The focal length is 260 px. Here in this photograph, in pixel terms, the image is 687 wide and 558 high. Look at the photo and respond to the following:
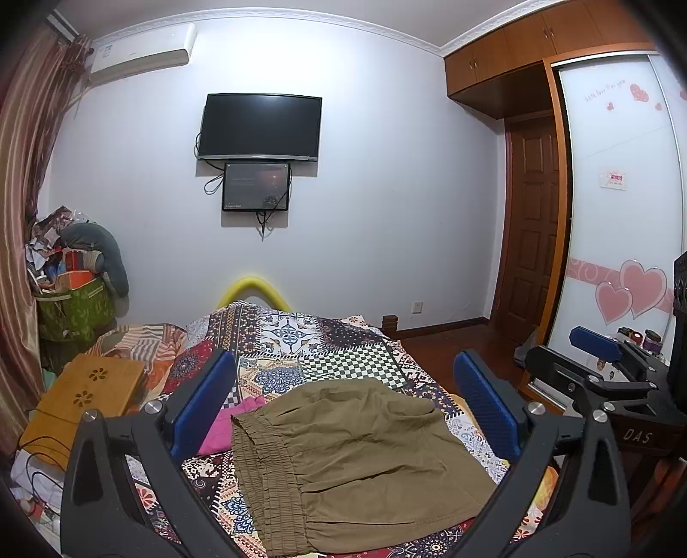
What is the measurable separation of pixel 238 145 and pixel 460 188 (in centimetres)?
170.2

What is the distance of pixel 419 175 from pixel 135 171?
77.88 inches

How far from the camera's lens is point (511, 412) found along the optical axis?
0.07 meters

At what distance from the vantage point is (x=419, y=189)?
1.83 m

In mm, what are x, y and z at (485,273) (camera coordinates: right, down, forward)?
(1352, -33, 2275)

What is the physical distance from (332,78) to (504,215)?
1876mm

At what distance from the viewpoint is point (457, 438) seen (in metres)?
0.42

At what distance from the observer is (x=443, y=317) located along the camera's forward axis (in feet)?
7.28

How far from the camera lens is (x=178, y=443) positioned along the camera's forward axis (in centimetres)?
6.1

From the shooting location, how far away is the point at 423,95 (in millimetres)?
1655

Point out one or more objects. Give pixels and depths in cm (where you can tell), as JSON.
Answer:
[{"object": "brown door", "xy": [533, 223], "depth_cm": 178.3}, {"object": "olive pants", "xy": [344, 464], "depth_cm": 34.6}, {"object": "bed", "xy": [344, 339], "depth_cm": 83.7}, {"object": "dark television", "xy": [260, 127], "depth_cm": 132.6}, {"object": "green bag", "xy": [75, 311]}, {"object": "wooden lap tray", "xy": [86, 399]}]

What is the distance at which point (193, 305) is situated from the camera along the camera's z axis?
150.1 cm

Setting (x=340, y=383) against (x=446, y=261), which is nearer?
(x=340, y=383)

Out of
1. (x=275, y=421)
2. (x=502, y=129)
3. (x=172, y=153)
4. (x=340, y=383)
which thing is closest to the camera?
(x=275, y=421)

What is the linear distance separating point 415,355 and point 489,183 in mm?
1651

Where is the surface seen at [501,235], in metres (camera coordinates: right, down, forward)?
(1.476, -0.383, 2.147)

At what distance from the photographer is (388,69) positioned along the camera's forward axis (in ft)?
4.99

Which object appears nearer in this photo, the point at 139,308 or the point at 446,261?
the point at 139,308
